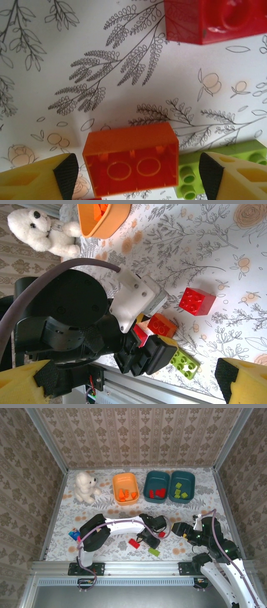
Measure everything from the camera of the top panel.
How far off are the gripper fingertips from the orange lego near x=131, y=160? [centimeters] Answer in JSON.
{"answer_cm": 0.9}
